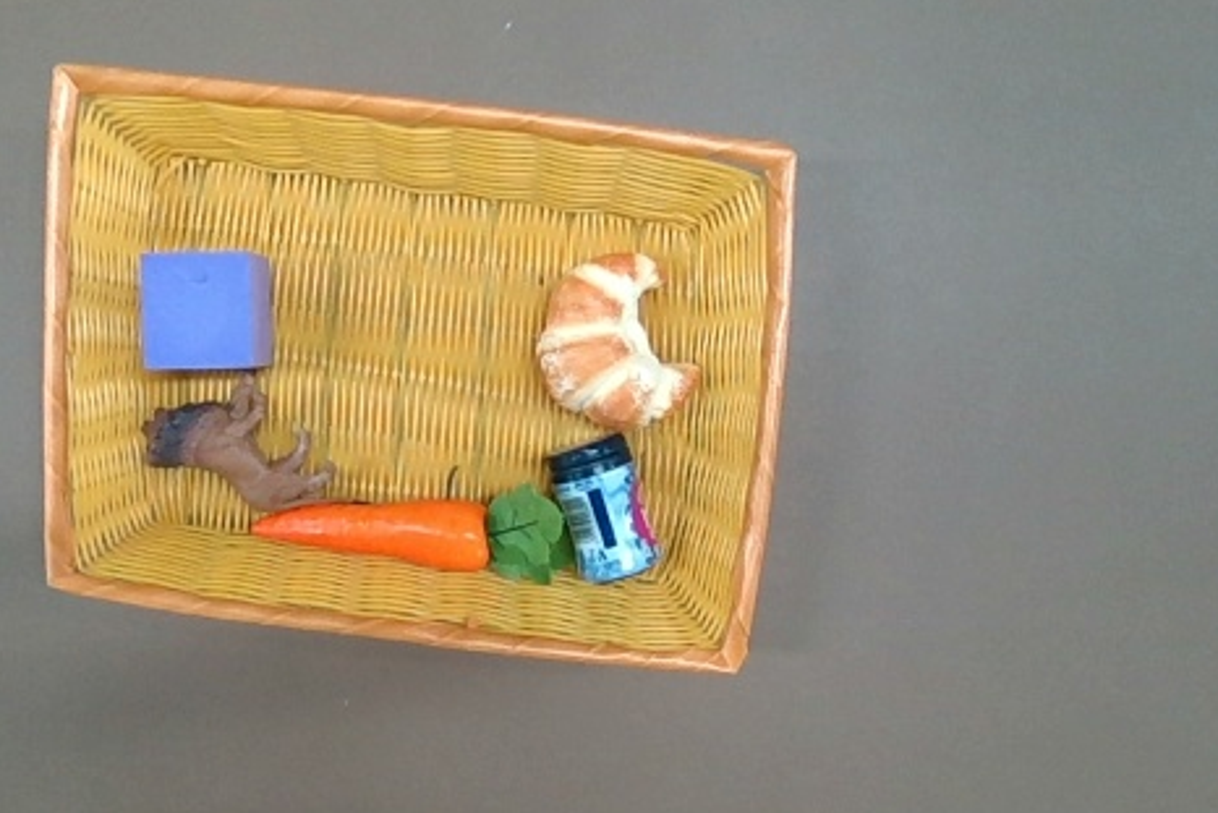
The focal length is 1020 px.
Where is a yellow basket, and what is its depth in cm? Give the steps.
Location: (422, 111)
Endpoints: (46, 333), (779, 410)
Size in the image = sqrt((779 - 46)^2 + (410 - 333)^2) = 737 px
Physical size ≈ 39.8 cm
Distance = focal length * physical size / size in the image = 1020 * 39.8 / 737 = 55.1 cm
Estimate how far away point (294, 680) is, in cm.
62.8
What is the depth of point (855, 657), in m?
0.622
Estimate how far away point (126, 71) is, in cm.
52.1
